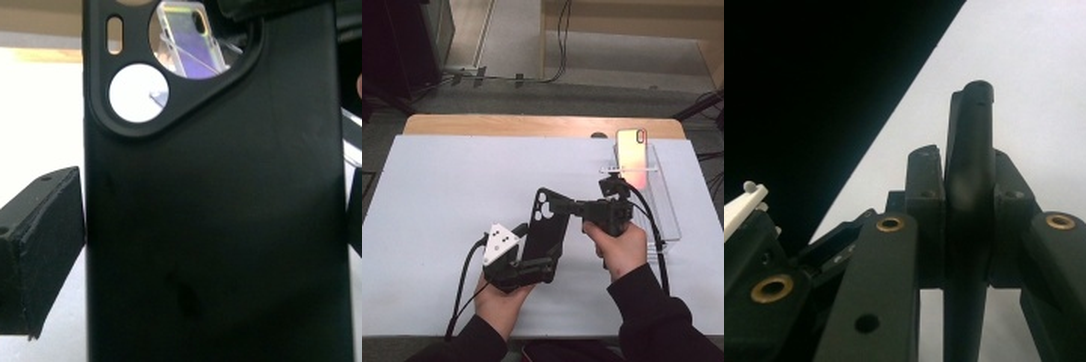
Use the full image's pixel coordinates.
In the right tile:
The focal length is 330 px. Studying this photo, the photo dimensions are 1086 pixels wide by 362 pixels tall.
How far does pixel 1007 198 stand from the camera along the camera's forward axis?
0.078 metres

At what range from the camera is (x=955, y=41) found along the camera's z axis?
485mm

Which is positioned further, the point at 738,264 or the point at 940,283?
the point at 738,264

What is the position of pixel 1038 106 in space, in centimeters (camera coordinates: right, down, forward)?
(12.8, -7.2, 30.4)

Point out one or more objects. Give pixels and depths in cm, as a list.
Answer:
- case (969,196): 8.1 cm

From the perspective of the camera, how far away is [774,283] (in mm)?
64

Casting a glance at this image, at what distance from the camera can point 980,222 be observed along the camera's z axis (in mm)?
80

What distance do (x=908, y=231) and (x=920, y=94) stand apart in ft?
1.443

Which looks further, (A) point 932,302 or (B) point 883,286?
(A) point 932,302

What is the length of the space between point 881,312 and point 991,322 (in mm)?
219

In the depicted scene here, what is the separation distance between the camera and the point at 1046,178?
10.29 inches

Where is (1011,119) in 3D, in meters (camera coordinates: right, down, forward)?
(0.108, -0.062, 0.323)

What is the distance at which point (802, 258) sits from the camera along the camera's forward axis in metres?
0.193

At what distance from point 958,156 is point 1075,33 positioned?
0.304 metres

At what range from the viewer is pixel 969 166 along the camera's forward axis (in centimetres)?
8.6

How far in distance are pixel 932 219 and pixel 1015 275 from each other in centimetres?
2.8

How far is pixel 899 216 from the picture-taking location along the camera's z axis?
0.261ft

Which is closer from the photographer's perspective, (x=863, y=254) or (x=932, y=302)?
(x=863, y=254)
